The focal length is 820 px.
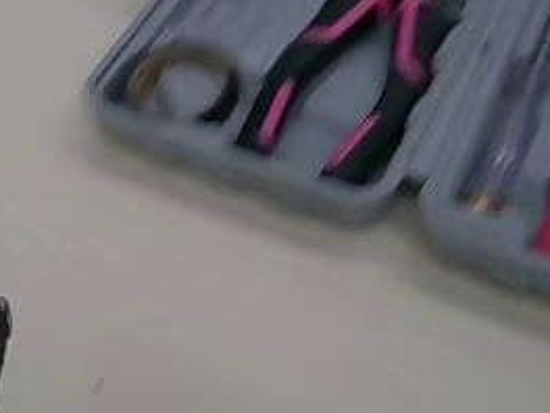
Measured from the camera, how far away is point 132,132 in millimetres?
292

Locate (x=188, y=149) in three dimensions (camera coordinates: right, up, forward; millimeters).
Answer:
(-30, 20, 285)

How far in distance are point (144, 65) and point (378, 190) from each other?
0.339 feet

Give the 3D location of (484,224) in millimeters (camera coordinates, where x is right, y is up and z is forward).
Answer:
(65, -6, 259)

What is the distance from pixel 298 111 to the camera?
301mm

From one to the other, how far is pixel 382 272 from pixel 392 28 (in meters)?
0.105

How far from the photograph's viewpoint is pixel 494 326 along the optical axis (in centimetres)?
25.6

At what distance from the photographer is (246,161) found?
0.913 ft

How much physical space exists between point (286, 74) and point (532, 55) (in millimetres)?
91

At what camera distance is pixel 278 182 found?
10.88 inches

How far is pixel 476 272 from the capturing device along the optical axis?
267 millimetres

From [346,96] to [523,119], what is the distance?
0.062m

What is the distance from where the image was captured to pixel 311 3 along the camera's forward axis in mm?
335

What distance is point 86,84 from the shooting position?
0.981ft

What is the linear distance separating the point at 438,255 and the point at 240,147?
0.249 ft

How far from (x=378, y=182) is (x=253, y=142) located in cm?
4.5

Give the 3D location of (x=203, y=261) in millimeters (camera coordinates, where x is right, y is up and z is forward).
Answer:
(-24, -18, 270)

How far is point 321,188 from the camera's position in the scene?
0.892 feet
